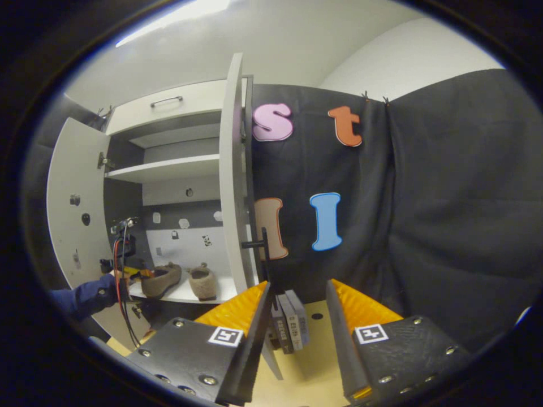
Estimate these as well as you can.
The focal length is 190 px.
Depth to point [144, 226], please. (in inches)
~26.7 inches.
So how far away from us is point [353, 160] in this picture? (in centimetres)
~82.6 centimetres.
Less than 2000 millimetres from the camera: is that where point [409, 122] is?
Yes.
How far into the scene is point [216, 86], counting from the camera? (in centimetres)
~44.4 centimetres.
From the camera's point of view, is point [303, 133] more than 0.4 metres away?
Yes.
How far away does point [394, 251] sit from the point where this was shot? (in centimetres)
~81.5 centimetres.
